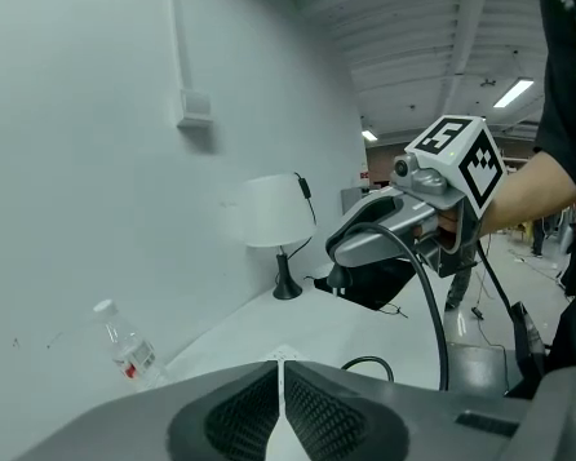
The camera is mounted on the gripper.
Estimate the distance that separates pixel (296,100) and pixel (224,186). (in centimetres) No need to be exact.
About 65 cm.
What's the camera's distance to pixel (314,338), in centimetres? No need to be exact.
Roughly 38 cm from the viewpoint.
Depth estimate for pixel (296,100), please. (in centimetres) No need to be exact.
Looks like 89 cm.
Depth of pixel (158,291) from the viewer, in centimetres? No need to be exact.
Close to 37 cm.
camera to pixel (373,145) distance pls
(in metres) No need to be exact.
I'd say 5.29 m.
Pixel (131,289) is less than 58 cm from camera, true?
Yes
